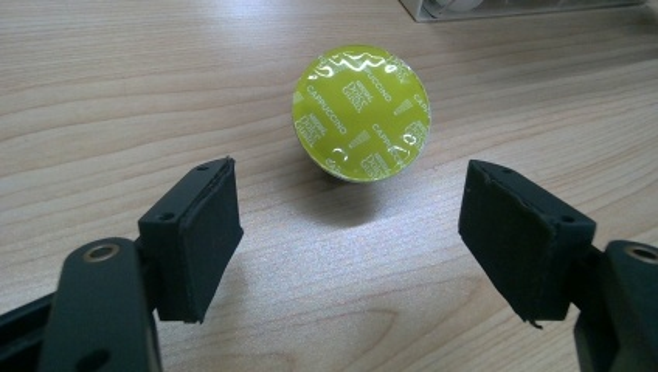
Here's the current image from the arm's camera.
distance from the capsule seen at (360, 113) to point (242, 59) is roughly 9 cm
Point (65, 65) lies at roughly 16 cm from the camera.
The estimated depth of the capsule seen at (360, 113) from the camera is 12 cm.
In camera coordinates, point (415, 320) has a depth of 12 cm.
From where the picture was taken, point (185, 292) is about 7 cm away.
